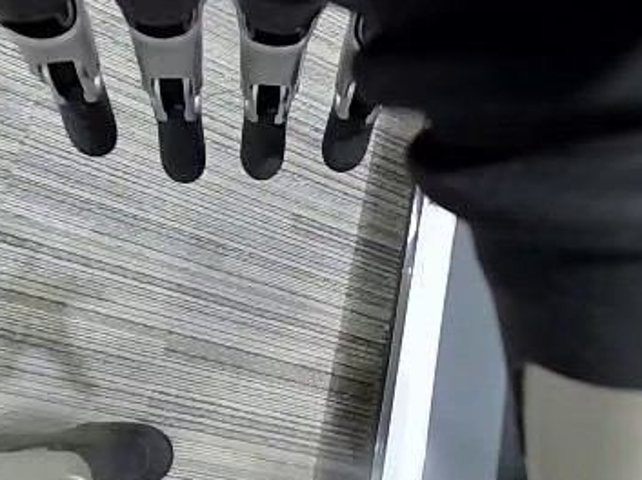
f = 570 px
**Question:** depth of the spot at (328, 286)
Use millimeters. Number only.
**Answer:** 623

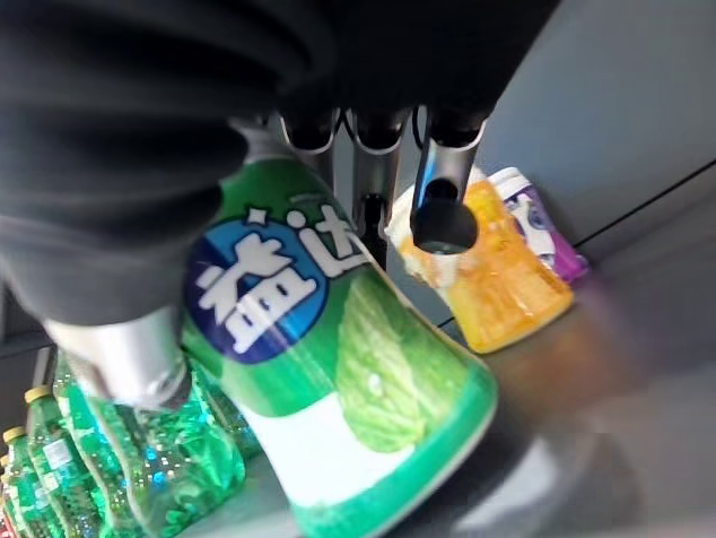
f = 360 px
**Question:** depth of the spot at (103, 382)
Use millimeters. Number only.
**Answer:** 68

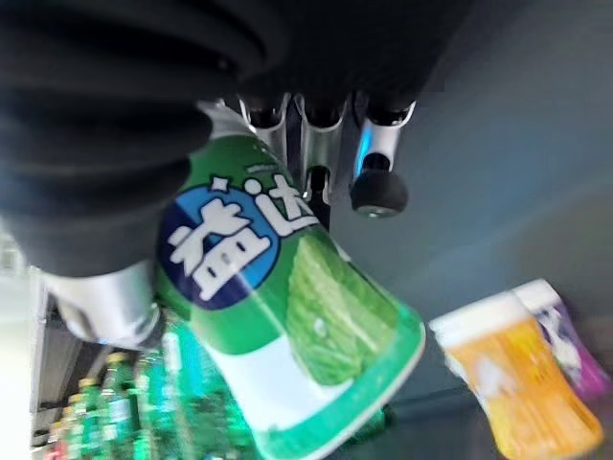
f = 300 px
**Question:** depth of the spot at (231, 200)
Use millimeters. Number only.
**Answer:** 82

